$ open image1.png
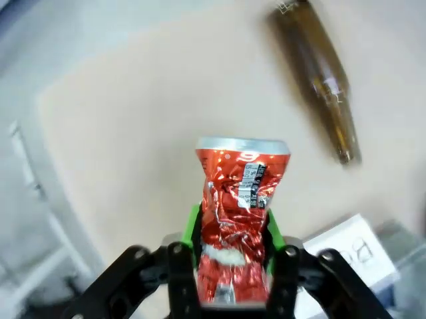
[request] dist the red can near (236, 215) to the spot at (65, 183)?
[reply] 27.0 cm
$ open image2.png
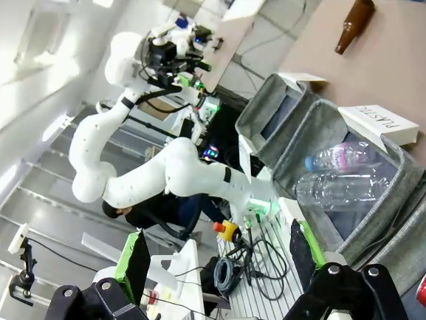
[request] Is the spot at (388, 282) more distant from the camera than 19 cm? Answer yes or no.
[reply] no
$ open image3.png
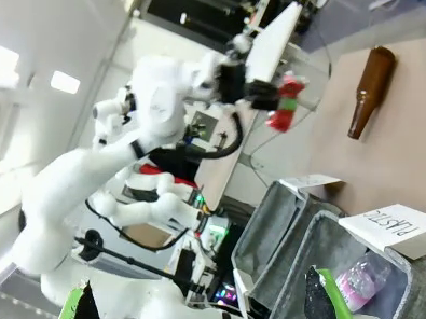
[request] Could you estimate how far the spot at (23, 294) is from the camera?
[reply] 409.2 cm
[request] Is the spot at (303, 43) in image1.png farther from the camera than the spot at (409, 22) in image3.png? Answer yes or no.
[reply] no
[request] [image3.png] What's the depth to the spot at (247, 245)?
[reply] 94.6 cm
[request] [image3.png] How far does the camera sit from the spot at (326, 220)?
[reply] 59.5 cm
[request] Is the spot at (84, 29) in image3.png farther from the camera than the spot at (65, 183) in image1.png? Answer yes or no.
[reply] yes
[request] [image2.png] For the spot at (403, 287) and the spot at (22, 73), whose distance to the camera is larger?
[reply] the spot at (22, 73)
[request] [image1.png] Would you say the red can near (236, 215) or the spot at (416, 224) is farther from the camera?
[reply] the spot at (416, 224)
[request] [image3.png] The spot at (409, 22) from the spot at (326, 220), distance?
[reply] 227.6 cm
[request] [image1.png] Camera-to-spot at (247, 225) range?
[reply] 12.3 cm
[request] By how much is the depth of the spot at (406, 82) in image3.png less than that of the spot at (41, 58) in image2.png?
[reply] 200.0 cm
